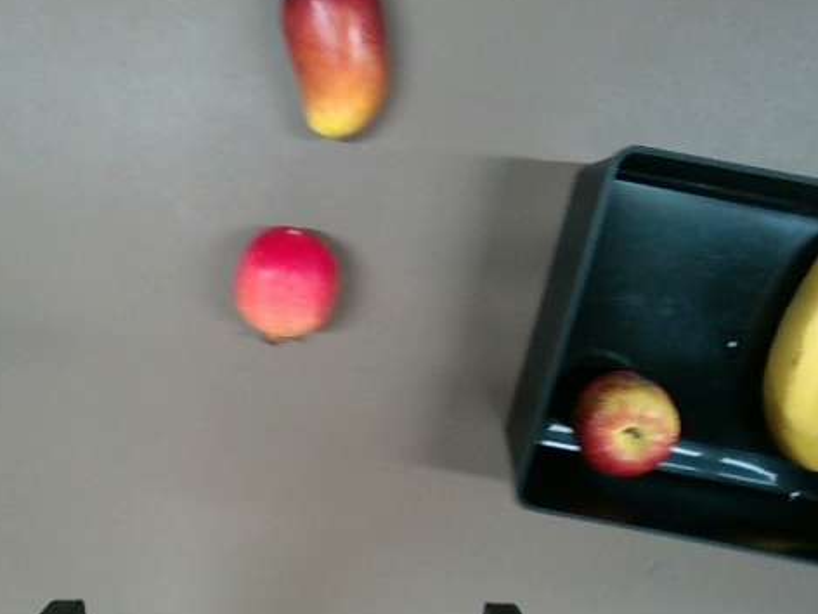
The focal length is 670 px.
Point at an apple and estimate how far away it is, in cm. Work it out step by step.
Position in the image: (626, 418)
Endpoints: (576, 401), (670, 448)
Size in the image = √((670 − 576)² + (448 − 401)²) = 105 px
Actual size ≈ 7.3 cm
Distance = focal length × actual size / size in the image = 670 × 7.3 / 105 = 46.6 cm
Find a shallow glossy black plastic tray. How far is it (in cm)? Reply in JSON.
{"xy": [685, 254], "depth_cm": 50.2}
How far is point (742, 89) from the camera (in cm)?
46.4
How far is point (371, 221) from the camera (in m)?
0.512
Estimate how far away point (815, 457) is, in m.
0.507
